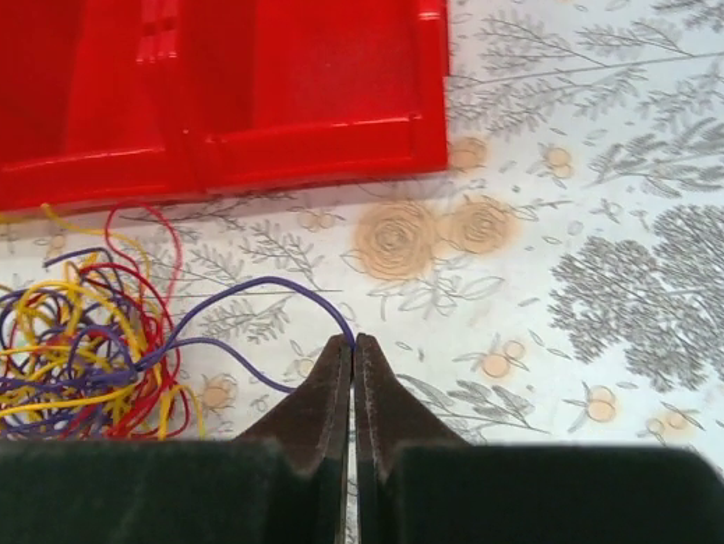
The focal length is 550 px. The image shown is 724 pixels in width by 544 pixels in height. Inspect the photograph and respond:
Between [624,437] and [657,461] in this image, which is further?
[624,437]

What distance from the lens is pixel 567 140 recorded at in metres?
0.271

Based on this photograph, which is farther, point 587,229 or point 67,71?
point 67,71

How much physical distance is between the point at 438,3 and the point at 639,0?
136 mm

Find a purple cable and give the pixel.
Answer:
[268,281]

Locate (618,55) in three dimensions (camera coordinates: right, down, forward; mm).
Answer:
(130, -110, 278)

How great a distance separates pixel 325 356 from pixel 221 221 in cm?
19.0

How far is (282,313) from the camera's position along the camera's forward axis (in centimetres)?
27.6

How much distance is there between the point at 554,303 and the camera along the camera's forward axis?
25.1 cm

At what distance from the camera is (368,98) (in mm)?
296

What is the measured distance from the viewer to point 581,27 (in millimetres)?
286

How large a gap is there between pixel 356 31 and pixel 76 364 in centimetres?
23.0

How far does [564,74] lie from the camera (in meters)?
0.280

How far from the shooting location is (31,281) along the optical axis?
31.1 cm

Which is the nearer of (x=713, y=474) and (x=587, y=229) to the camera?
(x=713, y=474)

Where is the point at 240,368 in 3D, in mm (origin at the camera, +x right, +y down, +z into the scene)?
(-60, 48, 272)

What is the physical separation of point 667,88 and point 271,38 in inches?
8.40

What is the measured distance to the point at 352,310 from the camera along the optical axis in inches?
10.58
